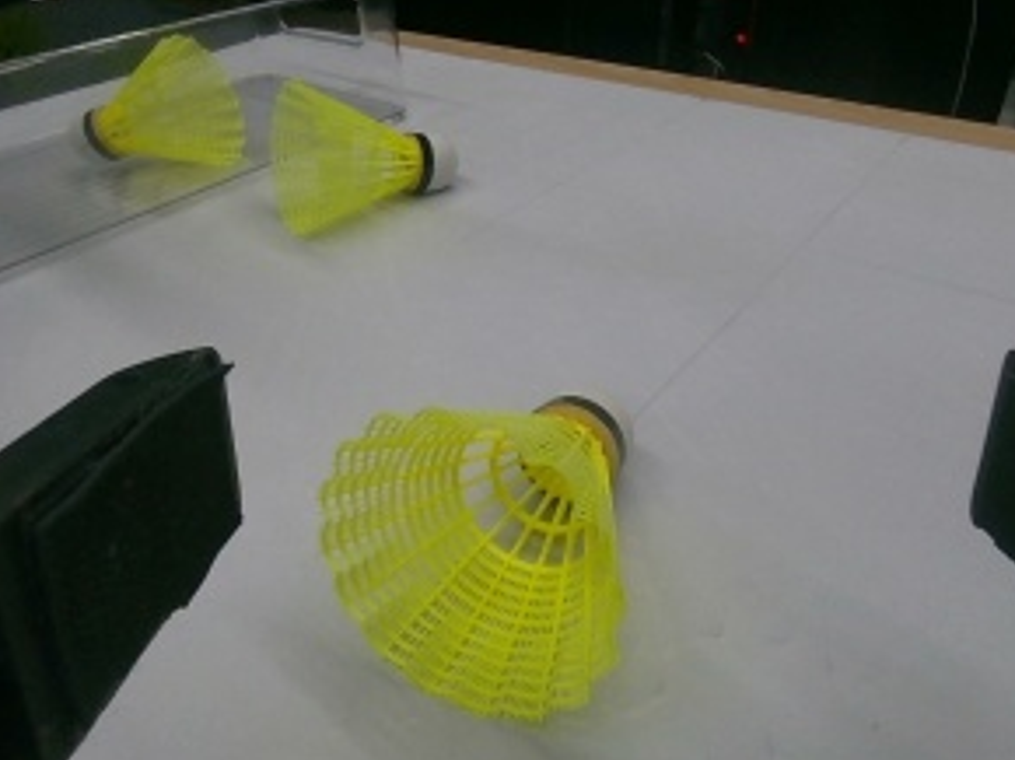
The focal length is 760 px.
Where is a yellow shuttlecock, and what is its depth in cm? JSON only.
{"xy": [348, 162], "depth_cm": 31.7}
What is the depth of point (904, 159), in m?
0.374
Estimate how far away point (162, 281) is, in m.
0.297
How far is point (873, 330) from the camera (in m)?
0.256
